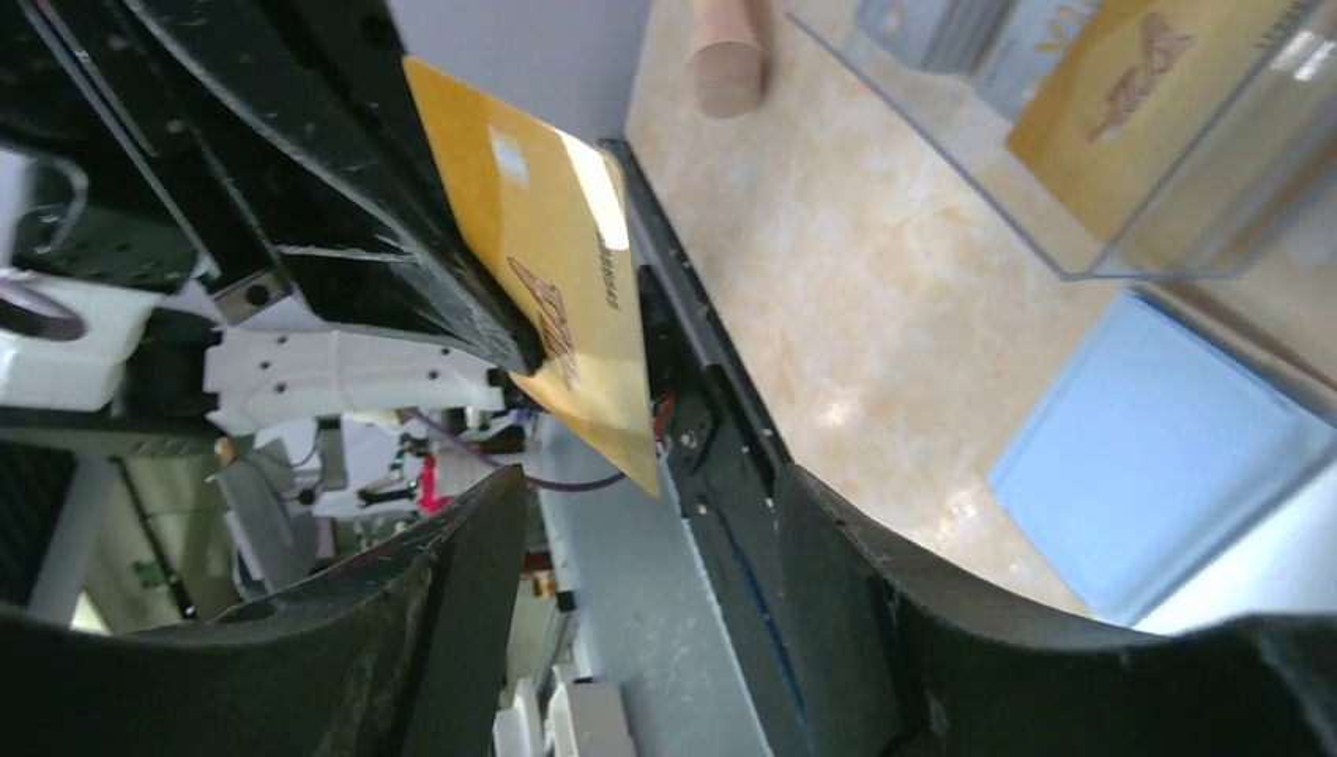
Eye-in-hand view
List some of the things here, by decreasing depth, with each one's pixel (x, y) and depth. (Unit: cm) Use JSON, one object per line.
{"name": "brown cylinder", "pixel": [726, 65], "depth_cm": 41.7}
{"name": "gray box", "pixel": [1036, 35], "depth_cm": 24.7}
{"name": "light blue box", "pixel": [1154, 448], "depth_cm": 21.0}
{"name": "clear plastic container", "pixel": [1260, 131], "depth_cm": 18.3}

